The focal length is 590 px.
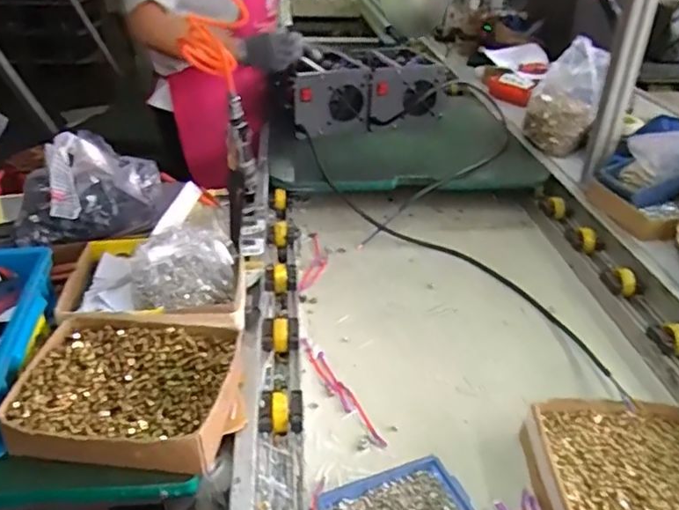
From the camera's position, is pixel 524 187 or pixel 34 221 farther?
pixel 524 187

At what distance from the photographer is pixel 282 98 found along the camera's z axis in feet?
4.76

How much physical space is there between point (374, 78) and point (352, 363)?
29.70 inches

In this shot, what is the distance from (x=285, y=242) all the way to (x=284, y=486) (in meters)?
0.52

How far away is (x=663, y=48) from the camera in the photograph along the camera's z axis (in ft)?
6.47

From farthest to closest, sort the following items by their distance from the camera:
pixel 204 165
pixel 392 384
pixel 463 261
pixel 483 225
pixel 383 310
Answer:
pixel 204 165 > pixel 483 225 > pixel 463 261 > pixel 383 310 > pixel 392 384

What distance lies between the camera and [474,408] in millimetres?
785

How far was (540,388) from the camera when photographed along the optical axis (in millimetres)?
817

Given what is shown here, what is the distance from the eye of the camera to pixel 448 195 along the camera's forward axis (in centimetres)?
127.8

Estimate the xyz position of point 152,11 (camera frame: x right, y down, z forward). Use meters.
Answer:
(-0.393, -0.513, 1.238)

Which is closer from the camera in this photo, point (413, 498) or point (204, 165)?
point (413, 498)

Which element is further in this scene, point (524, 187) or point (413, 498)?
point (524, 187)

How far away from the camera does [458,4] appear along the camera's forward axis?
1.97 m

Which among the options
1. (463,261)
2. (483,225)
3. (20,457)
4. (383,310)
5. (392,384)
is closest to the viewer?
(20,457)

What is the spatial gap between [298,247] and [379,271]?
6.25 inches

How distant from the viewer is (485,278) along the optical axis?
100.6 centimetres

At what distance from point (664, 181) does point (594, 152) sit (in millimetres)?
148

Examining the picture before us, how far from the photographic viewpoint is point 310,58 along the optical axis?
142.1 centimetres

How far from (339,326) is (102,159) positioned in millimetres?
466

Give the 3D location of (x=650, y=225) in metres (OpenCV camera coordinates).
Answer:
(0.527, -0.049, 1.002)

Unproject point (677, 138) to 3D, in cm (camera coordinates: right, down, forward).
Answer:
(58.6, -20.1, 102.4)

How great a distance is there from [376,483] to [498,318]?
1.288 feet

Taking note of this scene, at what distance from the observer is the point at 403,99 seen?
1.40 m
